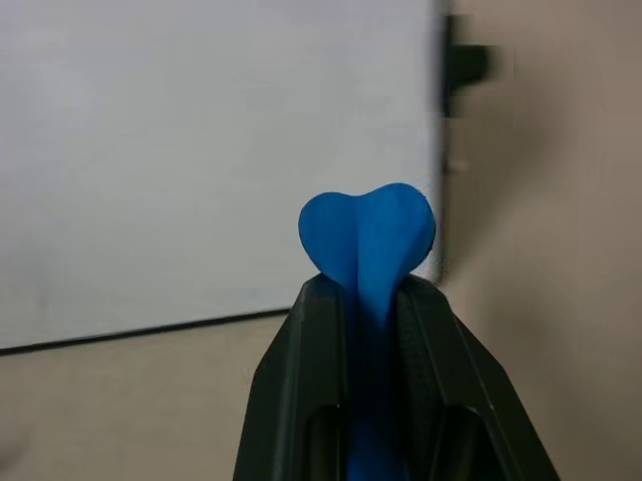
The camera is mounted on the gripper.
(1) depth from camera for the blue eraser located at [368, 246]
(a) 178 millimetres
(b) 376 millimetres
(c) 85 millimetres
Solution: c
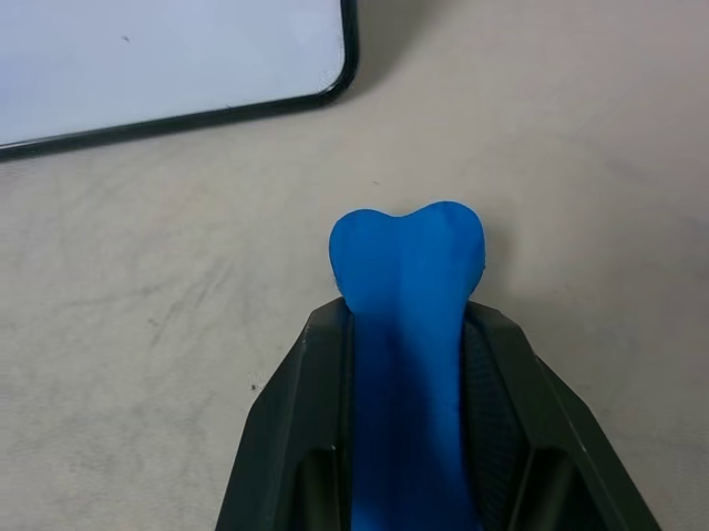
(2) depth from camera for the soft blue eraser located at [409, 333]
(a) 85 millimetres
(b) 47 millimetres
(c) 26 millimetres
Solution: a
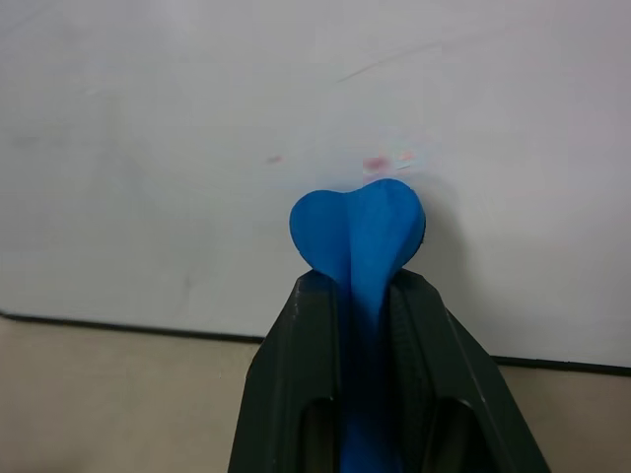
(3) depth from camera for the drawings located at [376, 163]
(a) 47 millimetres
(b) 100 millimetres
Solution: b
